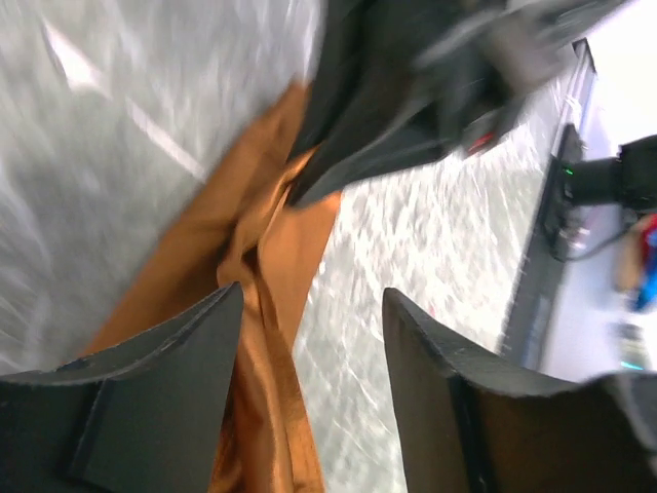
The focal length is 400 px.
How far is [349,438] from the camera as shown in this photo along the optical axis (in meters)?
0.270

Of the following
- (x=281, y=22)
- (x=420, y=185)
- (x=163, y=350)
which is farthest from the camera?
(x=420, y=185)

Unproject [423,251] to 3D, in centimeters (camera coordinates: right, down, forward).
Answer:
(8.0, 0.2, 33.3)

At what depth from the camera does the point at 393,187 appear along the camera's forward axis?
12.10 inches

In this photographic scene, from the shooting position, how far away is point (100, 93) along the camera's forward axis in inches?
6.73

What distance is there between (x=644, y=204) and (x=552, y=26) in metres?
0.487

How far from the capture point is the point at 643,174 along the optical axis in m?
0.460

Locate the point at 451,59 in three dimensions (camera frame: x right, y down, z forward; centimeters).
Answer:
(3.1, -4.8, 10.0)

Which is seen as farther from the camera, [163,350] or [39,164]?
[39,164]

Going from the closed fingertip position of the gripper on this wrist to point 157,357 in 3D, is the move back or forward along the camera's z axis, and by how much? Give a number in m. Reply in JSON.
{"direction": "back", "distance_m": 0.068}

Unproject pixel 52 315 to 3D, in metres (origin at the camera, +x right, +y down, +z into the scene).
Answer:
(-0.109, 0.027, 0.158)

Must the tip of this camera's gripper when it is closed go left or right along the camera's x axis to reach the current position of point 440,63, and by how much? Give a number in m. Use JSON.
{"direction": "right", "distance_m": 0.034}

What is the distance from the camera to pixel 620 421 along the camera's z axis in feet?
0.111

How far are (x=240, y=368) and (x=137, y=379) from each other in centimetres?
10.6

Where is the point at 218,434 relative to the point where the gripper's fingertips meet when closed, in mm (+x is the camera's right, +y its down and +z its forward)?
(-27, 39, -28)

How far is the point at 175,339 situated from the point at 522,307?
45.7 centimetres

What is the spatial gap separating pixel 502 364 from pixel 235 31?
214 mm

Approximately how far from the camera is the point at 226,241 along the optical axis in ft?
0.630

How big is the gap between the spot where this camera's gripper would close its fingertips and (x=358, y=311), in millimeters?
135

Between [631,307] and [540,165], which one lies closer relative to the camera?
[540,165]

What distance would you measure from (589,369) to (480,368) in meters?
0.732

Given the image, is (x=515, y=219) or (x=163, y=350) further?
(x=515, y=219)

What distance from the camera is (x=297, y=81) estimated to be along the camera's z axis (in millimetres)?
243

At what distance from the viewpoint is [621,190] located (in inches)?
19.29

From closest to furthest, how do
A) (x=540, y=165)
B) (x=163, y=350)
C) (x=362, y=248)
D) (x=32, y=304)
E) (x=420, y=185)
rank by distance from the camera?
(x=163, y=350) → (x=32, y=304) → (x=362, y=248) → (x=420, y=185) → (x=540, y=165)

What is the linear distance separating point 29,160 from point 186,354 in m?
0.118

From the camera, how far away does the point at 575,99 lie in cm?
61.9
